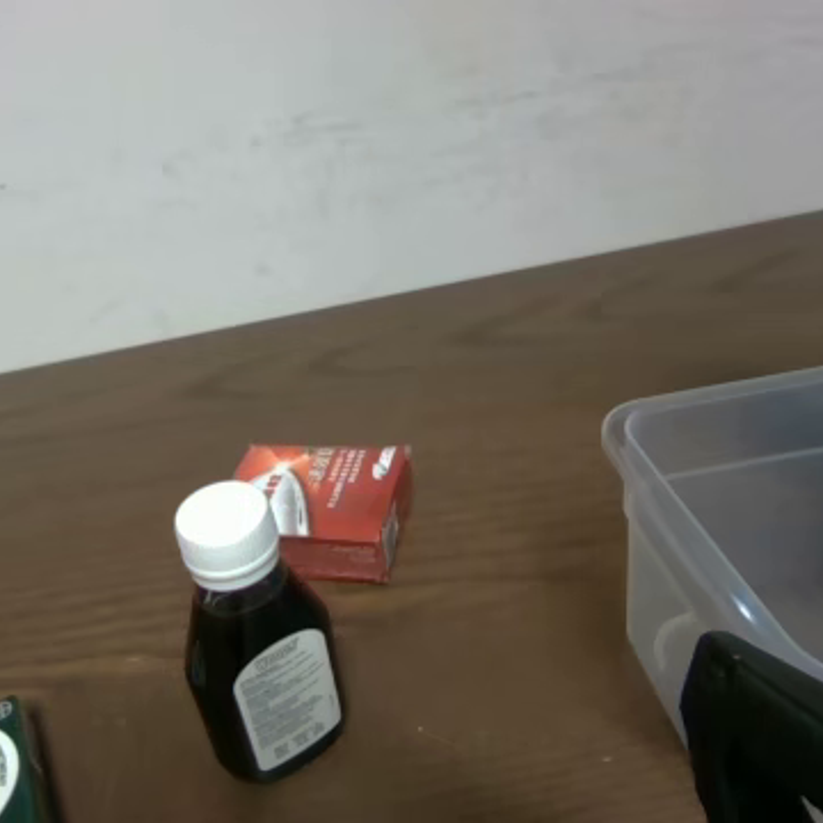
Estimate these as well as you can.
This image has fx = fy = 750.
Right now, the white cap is 13 centimetres from the gripper tips.
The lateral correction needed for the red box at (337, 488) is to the right.
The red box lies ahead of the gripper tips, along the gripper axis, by 23 centimetres.
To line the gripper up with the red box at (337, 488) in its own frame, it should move 1 centimetre right and 11 centimetres down.
